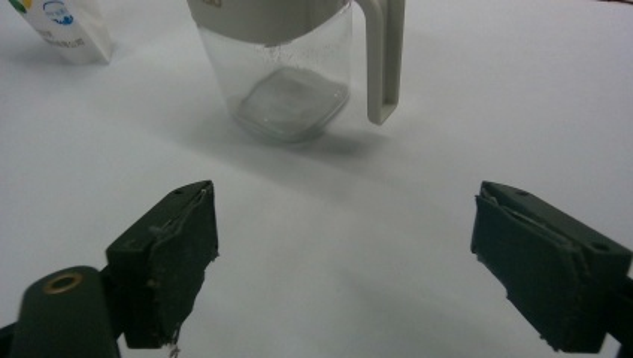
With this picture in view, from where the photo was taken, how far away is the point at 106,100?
0.797 ft

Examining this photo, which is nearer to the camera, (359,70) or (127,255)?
(127,255)

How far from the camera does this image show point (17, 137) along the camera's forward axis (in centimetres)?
22.6

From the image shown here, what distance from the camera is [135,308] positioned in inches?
2.59

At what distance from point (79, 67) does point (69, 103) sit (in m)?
0.047

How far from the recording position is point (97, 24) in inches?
10.31

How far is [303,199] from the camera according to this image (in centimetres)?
17.8

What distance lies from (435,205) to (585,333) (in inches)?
4.21

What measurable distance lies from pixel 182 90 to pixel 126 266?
20.8 cm

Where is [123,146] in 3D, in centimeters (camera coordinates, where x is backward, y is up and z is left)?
(-21.3, 2.1, 12.7)

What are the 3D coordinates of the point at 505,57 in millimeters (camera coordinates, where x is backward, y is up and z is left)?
(-237, 89, -139)

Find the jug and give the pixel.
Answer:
[287,66]

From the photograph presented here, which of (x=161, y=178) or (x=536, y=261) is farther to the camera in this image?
(x=161, y=178)

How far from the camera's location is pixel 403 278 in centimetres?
14.9

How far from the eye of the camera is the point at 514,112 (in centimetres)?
20.4

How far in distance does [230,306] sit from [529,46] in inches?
10.71

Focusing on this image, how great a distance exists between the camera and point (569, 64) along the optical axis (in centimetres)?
22.7

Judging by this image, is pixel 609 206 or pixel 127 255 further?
pixel 609 206
